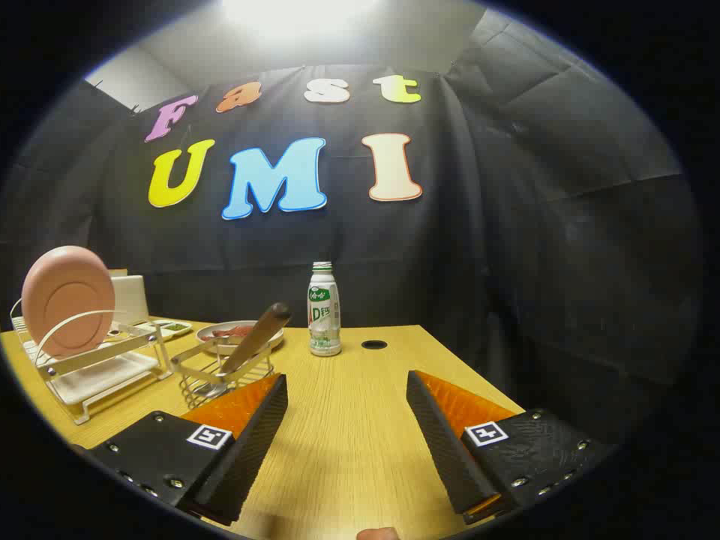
How far away does the green label at <324, 309> sit from the point where this was shot? (Unit: inches)

16.1

What's the distance between the small tray at <169, 327> and the green label at <324, 309>? (Unit: inches)

16.6

Which one is farther, camera-wise: the small tray at <169, 327> or the wooden table at <343, 435>?

small tray

What's the z-distance of the spot at pixel <343, 164> from the camera? (Unit: inches)

27.3

Which one's nearer, the spot at pixel <482, 355> or the spot at pixel <536, 184>?

spot at pixel <536, 184>

